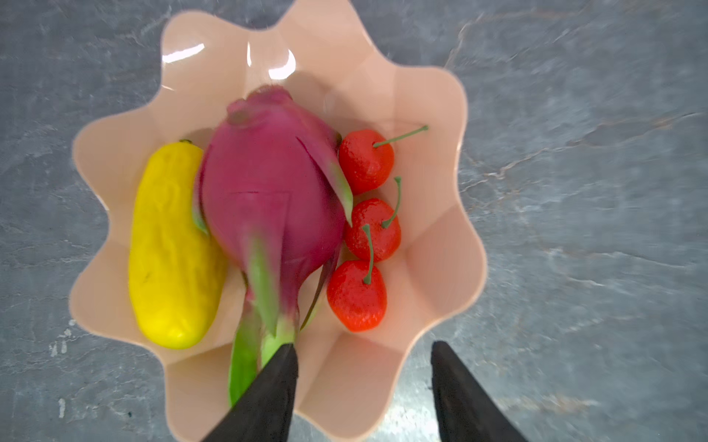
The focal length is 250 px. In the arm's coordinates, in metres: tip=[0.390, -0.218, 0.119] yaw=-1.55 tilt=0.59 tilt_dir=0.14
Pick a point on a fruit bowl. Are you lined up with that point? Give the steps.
Fruit bowl: pixel (315, 54)
Spot straight below the gripper: (361, 320)
Error right in the image ≈ -0.032 m
Error up in the image ≈ 0.168 m
Image right, in the arm's axes = (cos(yaw), sin(yaw)) = (cos(-1.55), sin(-1.55)) = (0.021, -1.000)
Image up, in the arm's axes = (-sin(yaw), cos(yaw)) = (1.000, 0.021)
Move = error right · image right + error up · image up = -0.032 · (0.021, -1.000) + 0.168 · (1.000, 0.021) = (0.167, 0.036) m
Target = tip + move = (0.390, -0.218) + (0.167, 0.036) = (0.557, -0.182) m
Distance to move = √(0.167² + 0.036²) = 0.171 m
Lined up (within 0.02 m)? 0.171 ≥ 0.02, so no
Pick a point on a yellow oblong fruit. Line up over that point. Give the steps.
Yellow oblong fruit: pixel (178, 266)
Spot straight below the gripper: (361, 320)
Error right in the image ≈ -0.105 m
Error up in the image ≈ 0.031 m
Image right, in the arm's axes = (cos(yaw), sin(yaw)) = (cos(-1.55), sin(-1.55)) = (0.021, -1.000)
Image up, in the arm's axes = (-sin(yaw), cos(yaw)) = (1.000, 0.021)
Move = error right · image right + error up · image up = -0.105 · (0.021, -1.000) + 0.031 · (1.000, 0.021) = (0.029, 0.106) m
Target = tip + move = (0.390, -0.218) + (0.029, 0.106) = (0.419, -0.112) m
Distance to move = √(0.029² + 0.106²) = 0.110 m
Lined up before the move (within 0.02 m)? 0.110 ≥ 0.02, so no
